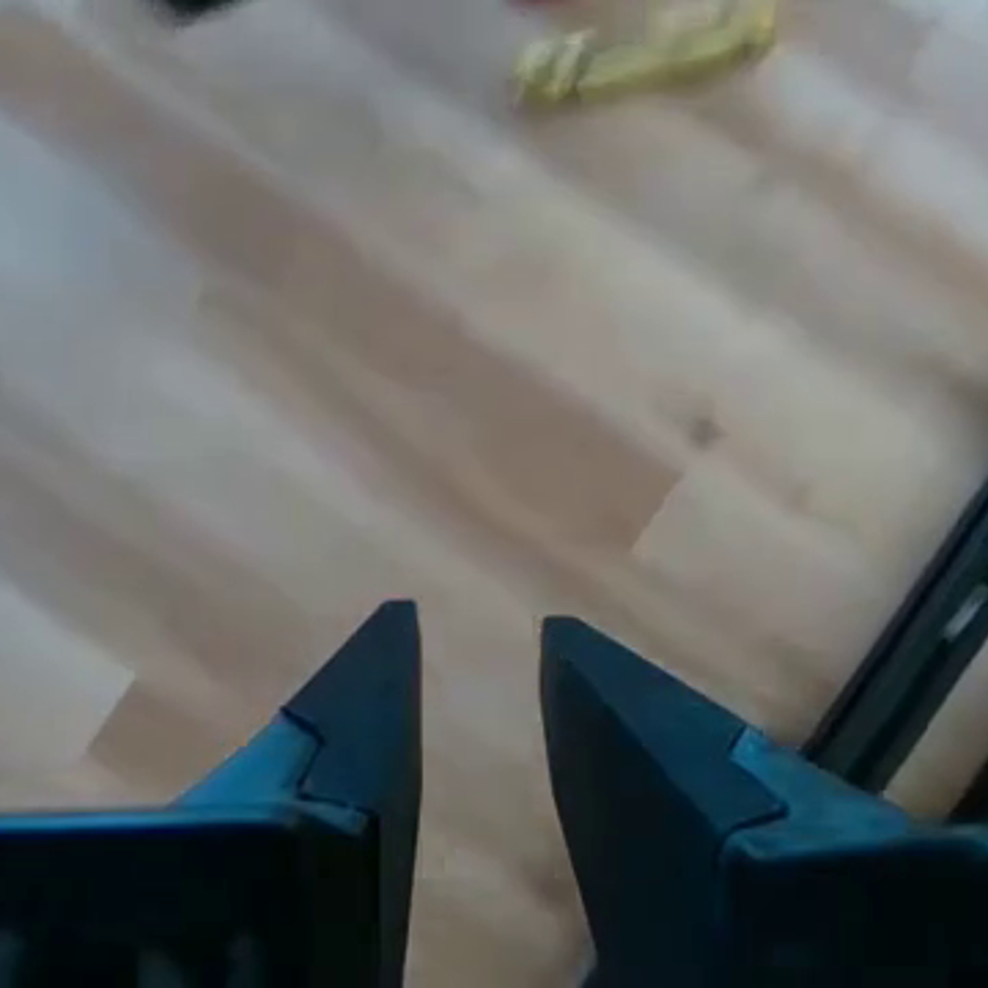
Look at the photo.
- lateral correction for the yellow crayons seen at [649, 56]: right
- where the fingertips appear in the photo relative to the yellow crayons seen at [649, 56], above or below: below
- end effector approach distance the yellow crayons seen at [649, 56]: 246 millimeters
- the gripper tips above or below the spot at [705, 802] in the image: above
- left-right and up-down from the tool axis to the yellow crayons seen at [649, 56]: 70 millimeters right, then 90 millimeters up
